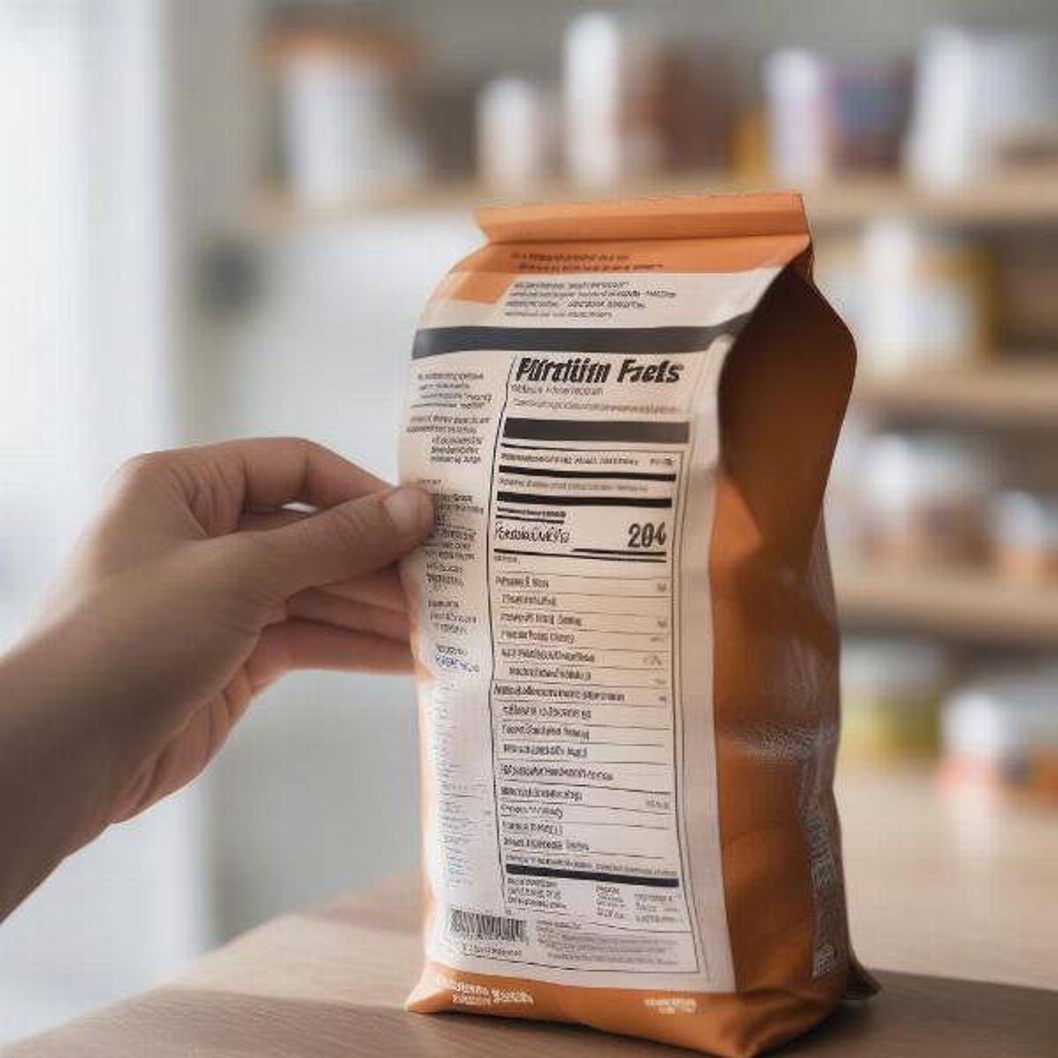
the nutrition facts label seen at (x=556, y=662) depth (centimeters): 83.0
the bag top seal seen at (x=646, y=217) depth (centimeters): 85.7
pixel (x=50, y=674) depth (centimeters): 80.2
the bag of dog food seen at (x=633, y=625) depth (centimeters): 81.8
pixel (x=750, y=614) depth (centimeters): 81.9
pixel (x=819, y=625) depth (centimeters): 85.3
